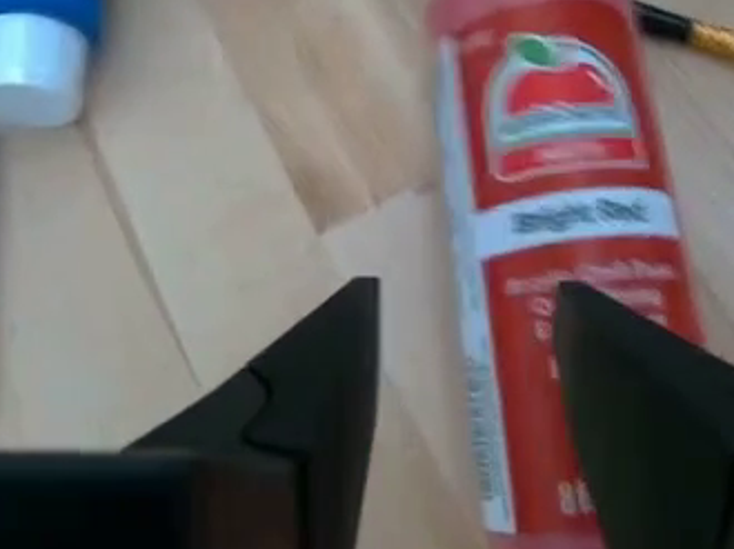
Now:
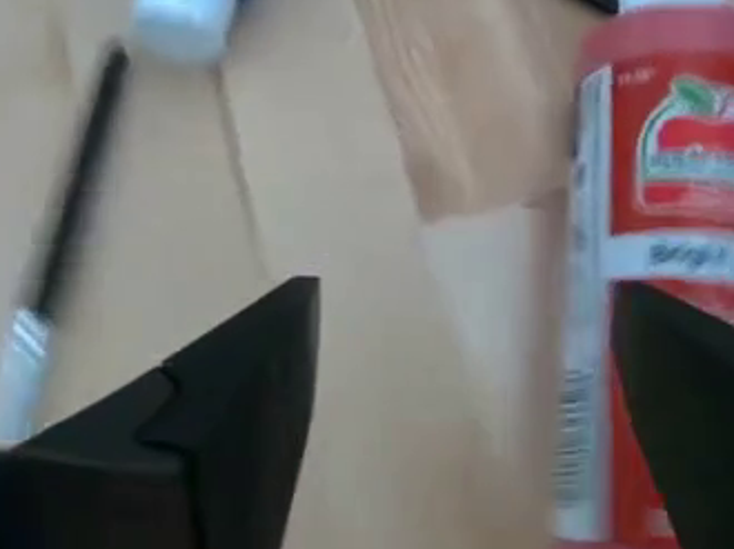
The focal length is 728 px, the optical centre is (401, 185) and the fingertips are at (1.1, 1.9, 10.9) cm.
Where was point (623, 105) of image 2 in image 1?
[469, 75]
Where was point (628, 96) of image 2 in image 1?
[471, 65]
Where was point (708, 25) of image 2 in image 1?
out of view
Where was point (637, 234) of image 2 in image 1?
[503, 206]
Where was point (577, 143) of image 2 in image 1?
[439, 121]
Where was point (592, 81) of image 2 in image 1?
[440, 55]
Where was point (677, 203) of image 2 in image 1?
[537, 166]
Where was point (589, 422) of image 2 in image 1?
[491, 411]
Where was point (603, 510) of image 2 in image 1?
[512, 499]
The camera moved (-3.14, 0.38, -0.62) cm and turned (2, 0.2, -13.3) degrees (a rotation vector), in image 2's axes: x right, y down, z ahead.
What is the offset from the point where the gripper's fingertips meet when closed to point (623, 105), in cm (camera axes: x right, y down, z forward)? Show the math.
Same point in image 1: (469, 75)
Lens distortion: small
Corrected for the turn = (469, 75) rotated by (-2, -0.2, 13.3) degrees = (487, 119)
Disparity in x = 487 - 623 = -136 px
Pixels from centre = 487 - 401 = 86 px
Depth = (focal length * move right - pixels from centre * move ahead) / disparity = (728 * (-3.14) - 86 * (-0.62)) / (-136) = (-2285.92 - (-53.32)) / (-136) = -2232.6 / (-136) = 16.4 cm
Right of the camera = (x - centre x) * depth / focal length = (623 - 401) * 16.4 / 728 = 5.0 cm
Down from the camera = (y - centre y) * depth / focal length = (105 - 185) * 16.4 / 728 = -1.8 cm
Offset = (right, down, depth) - fingertips = (5.0, -1.8, 16.4) - (1.1, 1.9, 10.9) = (3.9, -3.7, 5.5) cm
Would closing now pinch that exact spot? no
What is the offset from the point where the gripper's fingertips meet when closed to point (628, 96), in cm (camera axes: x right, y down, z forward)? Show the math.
Same point in image 1: (471, 65)
Lens distortion: small
Corrected for the turn = (471, 65) rotated by (-2, -0.2, 13.3) degrees = (491, 110)
Disparity in x = 491 - 628 = -137 px
Pixels from centre = 491 - 401 = 90 px
Depth = (focal length * move right - pixels from centre * move ahead) / disparity = (728 * (-3.14) - 90 * (-0.62)) / (-137) = (-2285.92 - (-55.8)) / (-137) = -2230.12 / (-137) = 16.3 cm
Right of the camera = (x - centre x) * depth / focal length = (628 - 401) * 16.3 / 728 = 5.1 cm
Down from the camera = (y - centre y) * depth / focal length = (96 - 185) * 16.3 / 728 = -2.0 cm
Offset = (right, down, depth) - fingertips = (5.1, -2.0, 16.3) - (1.1, 1.9, 10.9) = (4.0, -3.9, 5.4) cm
Would closing now pinch that exact spot? no
